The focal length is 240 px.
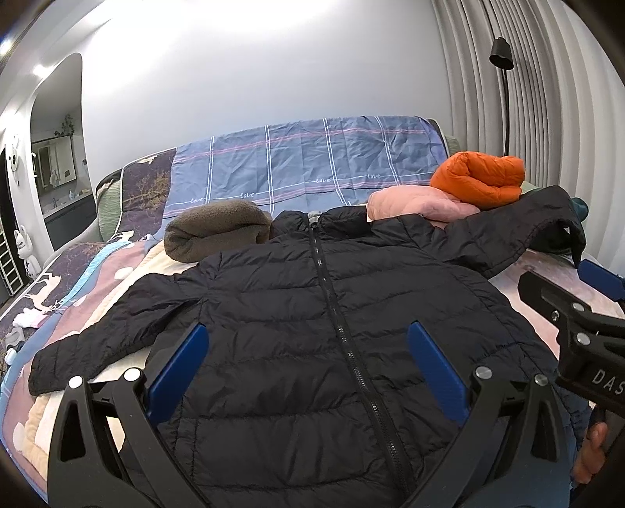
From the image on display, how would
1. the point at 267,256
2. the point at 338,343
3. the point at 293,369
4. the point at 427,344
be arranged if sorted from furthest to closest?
1. the point at 267,256
2. the point at 338,343
3. the point at 293,369
4. the point at 427,344

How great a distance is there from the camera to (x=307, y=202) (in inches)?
40.03

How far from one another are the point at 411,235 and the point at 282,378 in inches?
13.55

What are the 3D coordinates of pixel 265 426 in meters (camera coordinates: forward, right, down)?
(0.160, -0.038, 0.142)

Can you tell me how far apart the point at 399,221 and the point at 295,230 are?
0.211m

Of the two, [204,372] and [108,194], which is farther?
[108,194]

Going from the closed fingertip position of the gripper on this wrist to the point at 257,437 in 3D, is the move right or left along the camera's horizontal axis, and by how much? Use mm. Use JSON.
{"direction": "left", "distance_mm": 43}

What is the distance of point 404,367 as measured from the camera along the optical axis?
0.200 m

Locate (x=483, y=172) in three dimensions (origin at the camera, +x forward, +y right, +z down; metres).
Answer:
(0.418, 0.389, -0.186)

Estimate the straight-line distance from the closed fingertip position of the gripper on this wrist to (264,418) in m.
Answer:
0.117

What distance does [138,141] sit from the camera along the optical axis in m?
1.134

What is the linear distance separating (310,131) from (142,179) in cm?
100.1

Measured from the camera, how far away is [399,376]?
0.192 meters

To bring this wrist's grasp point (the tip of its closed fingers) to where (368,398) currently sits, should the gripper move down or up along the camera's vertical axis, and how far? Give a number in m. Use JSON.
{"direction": "down", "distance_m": 0.090}

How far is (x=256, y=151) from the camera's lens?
1123mm

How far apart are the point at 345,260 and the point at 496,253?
0.260 m

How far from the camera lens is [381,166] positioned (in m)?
1.105

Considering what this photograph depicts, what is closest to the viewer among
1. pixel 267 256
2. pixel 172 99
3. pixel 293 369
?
pixel 293 369

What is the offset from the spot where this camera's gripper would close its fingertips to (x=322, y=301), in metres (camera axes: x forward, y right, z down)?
(0.192, 0.016, 0.028)

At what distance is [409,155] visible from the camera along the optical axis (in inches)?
43.76

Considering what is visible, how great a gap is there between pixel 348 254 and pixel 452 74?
1675mm

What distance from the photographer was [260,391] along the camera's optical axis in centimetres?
19.3

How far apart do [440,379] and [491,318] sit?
9.02 inches

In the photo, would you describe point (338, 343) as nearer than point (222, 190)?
Yes

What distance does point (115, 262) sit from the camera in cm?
61.4

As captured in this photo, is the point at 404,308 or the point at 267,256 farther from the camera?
the point at 267,256

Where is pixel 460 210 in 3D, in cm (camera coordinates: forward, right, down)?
(45.6, 33.2, -9.7)
